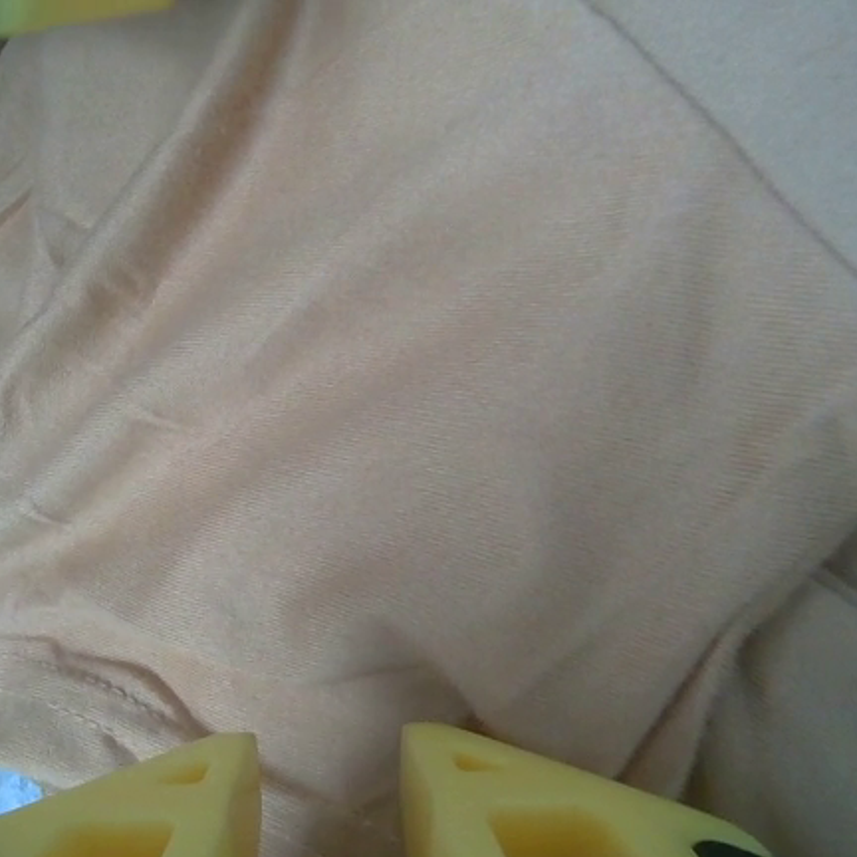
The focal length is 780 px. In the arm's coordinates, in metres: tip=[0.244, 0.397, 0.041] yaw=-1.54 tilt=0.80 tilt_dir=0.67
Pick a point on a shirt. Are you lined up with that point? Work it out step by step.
Shirt: at (377, 391)
Where the gripper would land, going straight down: (387, 743)
Offset right in the picture ≈ 0.005 m
Offset up in the picture ≈ 0.047 m
Picture right, in the arm's axes = (cos(yaw), sin(yaw)) = (cos(-1.54), sin(-1.54)) = (0.031, -1.000)
Picture up, in the arm's axes = (-sin(yaw), cos(yaw)) = (1.000, 0.031)
Move = offset right * picture right + offset up * picture up = 0.005 * (0.031, -1.000) + 0.047 * (1.000, 0.031) = (0.047, -0.004) m
Target = tip + move = (0.244, 0.397) + (0.047, -0.004) = (0.291, 0.393) m
Length of the move = sqrt(0.047^2 + (-0.004)^2) = 0.047 m
Lined up (within 0.02 m)? 0.047 >= 0.02, so no
